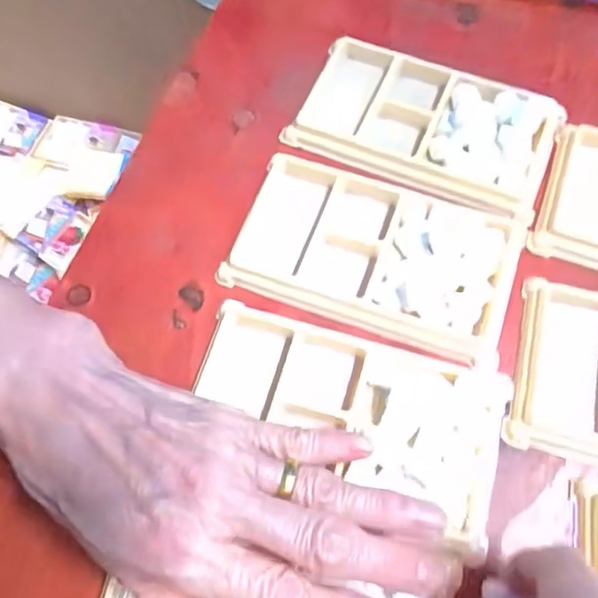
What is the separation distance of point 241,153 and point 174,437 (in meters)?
0.176

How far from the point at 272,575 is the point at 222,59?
284 millimetres

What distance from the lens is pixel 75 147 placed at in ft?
2.393

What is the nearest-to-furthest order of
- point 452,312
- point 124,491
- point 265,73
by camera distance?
point 124,491
point 452,312
point 265,73

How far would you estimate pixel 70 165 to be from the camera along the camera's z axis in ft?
2.366

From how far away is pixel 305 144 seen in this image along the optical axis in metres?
0.312

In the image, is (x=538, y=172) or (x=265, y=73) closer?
(x=538, y=172)

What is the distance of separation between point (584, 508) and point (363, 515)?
0.328 ft

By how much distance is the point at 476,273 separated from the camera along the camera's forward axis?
27.1cm

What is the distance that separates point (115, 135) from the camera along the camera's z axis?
730mm

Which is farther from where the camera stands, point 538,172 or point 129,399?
point 538,172

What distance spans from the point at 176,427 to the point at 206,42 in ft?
0.822

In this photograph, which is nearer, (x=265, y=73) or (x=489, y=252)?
(x=489, y=252)

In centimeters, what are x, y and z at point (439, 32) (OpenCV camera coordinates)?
(9.2, -17.4, 36.9)

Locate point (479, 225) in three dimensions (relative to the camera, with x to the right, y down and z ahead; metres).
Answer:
(0.089, -0.036, 0.279)

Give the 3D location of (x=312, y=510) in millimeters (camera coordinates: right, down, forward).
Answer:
(5, 72, 192)

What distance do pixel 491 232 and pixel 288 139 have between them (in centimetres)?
12.1

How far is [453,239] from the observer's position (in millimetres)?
277

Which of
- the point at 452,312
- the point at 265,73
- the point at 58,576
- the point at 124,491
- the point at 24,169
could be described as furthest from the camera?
the point at 24,169

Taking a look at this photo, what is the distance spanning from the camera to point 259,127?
12.66 inches

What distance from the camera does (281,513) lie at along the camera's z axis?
0.618 feet

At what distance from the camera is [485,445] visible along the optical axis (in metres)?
0.232

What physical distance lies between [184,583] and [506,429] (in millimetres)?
147
